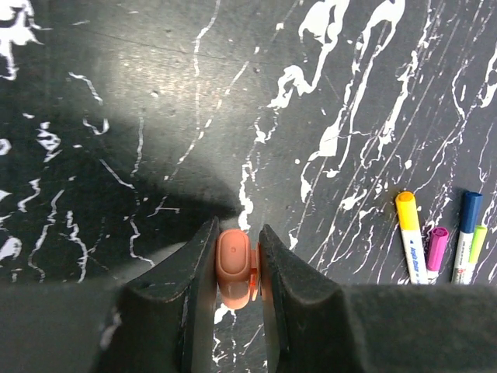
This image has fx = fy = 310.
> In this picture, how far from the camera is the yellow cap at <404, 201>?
about 0.213m
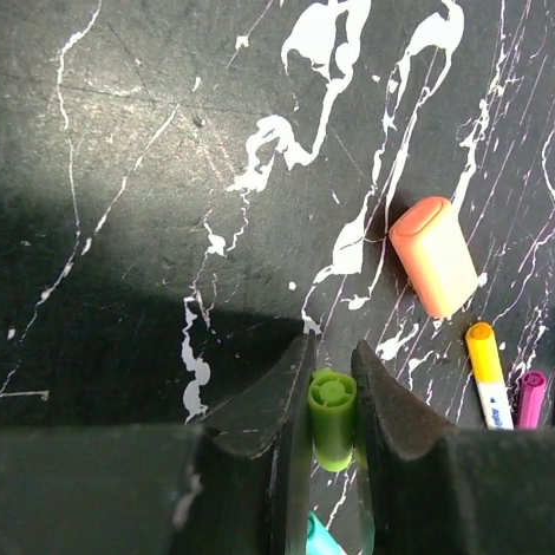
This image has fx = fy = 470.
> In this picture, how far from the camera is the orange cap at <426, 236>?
about 0.145m
